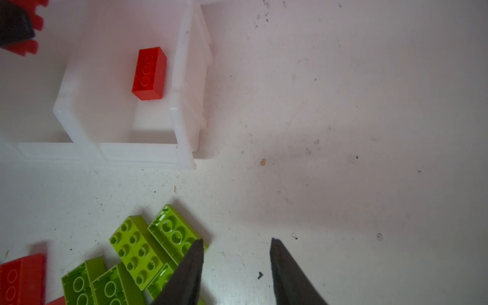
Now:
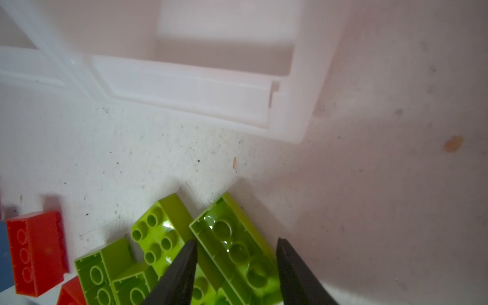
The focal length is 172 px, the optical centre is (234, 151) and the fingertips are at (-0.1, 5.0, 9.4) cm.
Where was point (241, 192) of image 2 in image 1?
[179, 204]
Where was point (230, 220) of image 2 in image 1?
[171, 219]
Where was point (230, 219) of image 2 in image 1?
[172, 219]
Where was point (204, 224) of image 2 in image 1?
[157, 227]
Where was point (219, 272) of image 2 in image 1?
[165, 252]
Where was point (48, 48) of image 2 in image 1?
[80, 141]
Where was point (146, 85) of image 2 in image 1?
[126, 153]
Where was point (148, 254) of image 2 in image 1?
[120, 251]
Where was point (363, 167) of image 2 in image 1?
[233, 178]
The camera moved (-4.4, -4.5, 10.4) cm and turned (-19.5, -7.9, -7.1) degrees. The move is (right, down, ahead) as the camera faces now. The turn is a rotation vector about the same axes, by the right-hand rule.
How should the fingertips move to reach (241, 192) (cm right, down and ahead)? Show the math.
In image 1: (179, 204)
Lens distortion: small
Without the rotation = (179, 204) rotated by (19.5, 7.9, 7.1) degrees = (204, 138)
Parallax in y = 138 - 192 = -54 px
Pixels from centre = 138 - 151 = -13 px
Depth = (focal length * move down - pixels from centre * move ahead) / parallax = (172 * (-4.5) - (-13) * 10.4) / (-54) = (-774 - (-135.2)) / (-54) = -638.8 / (-54) = 11.8 cm
Right of the camera = (x - centre x) * depth / focal length = (241 - 234) * 11.8 / 172 = 0.5 cm
Down from the camera = (y - centre y) * depth / focal length = (192 - 151) * 11.8 / 172 = 2.8 cm
Offset = (right, down, depth) - fingertips = (0.5, 2.8, 11.8) - (-0.1, 5.0, 9.4) = (0.6, -2.2, 2.4) cm
Between the fingers? no
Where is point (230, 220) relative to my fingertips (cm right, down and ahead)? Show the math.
In image 1: (171, 219)
Lens distortion: small
Without the rotation = (171, 219) rotated by (19.5, 7.9, 7.1) degrees = (196, 150)
Parallax in y = 150 - 220 = -70 px
Pixels from centre = 150 - 151 = -1 px
Depth = (focal length * move down - pixels from centre * move ahead) / parallax = (172 * (-4.5) - (-1) * 10.4) / (-70) = (-774 - (-10.4)) / (-70) = -763.6 / (-70) = 10.9 cm
Right of the camera ~ -0.3 cm
Down from the camera ~ 4.1 cm
Offset = (right, down, depth) - fingertips = (-0.3, 4.1, 10.9) - (-0.1, 5.0, 9.4) = (-0.2, -0.9, 1.5) cm
Between the fingers? no
